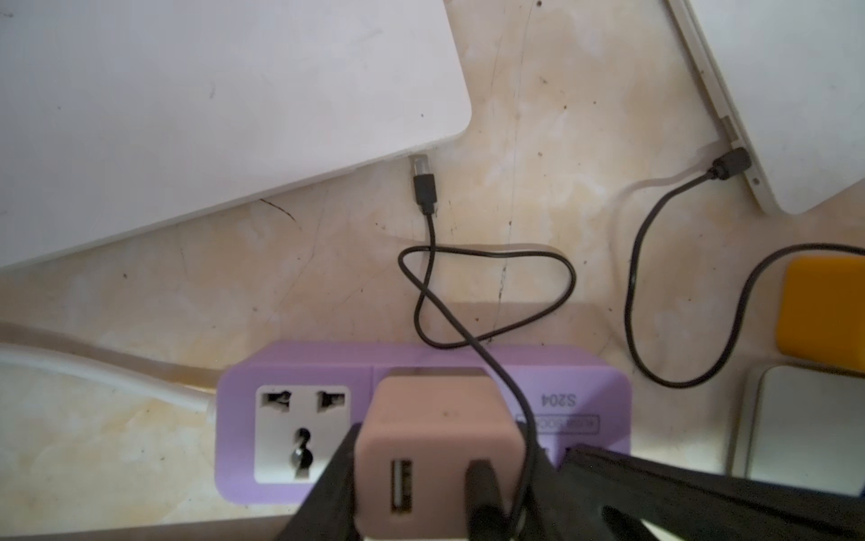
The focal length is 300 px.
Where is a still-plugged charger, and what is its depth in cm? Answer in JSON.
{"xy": [435, 422], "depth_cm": 7.5}
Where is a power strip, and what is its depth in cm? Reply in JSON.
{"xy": [575, 389], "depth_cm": 11.7}
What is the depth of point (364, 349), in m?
0.129
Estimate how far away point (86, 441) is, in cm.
13.3
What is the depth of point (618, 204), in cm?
15.0
